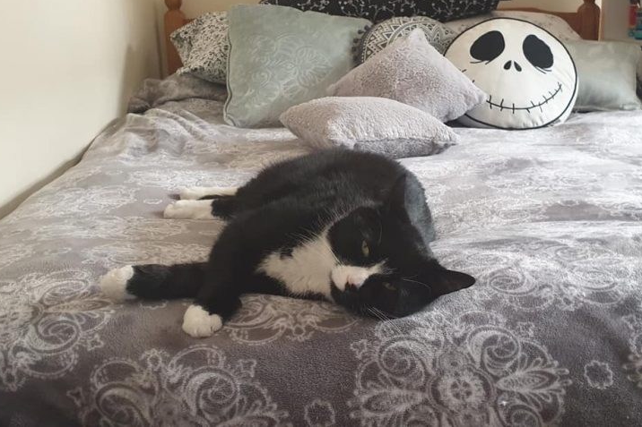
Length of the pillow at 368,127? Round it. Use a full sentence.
The true length of the pillow at 368,127, not its pixel size, is 43 cm.
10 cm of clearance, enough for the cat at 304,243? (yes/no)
No
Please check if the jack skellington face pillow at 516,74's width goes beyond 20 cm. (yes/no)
Yes
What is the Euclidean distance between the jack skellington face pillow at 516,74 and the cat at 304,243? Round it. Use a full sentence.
The jack skellington face pillow at 516,74 and the cat at 304,243 sit about 126 cm from each other.
